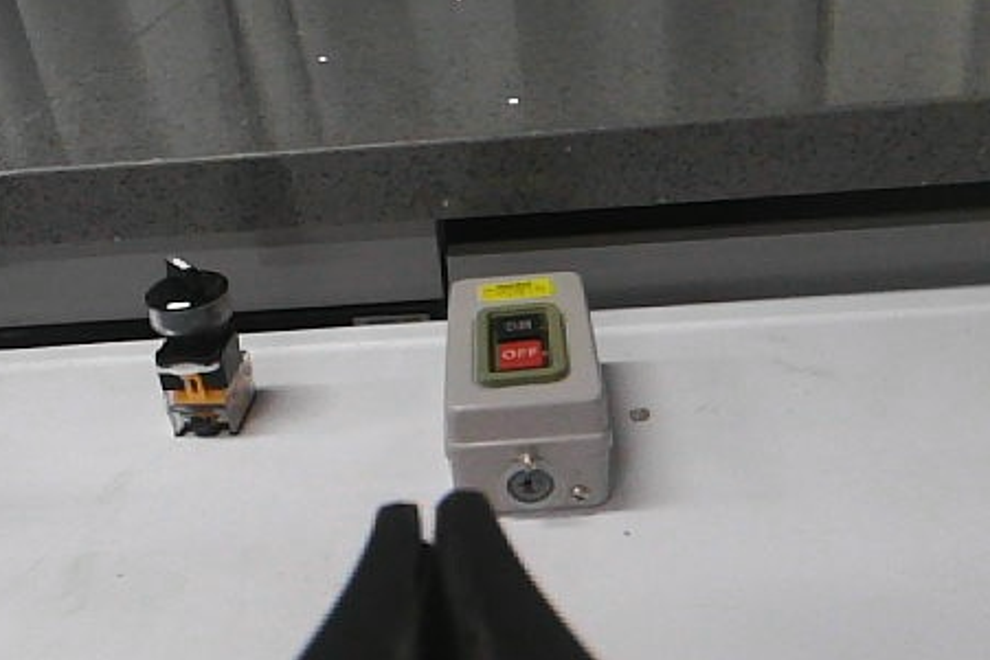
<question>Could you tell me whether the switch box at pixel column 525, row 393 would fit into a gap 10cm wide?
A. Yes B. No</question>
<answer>A</answer>
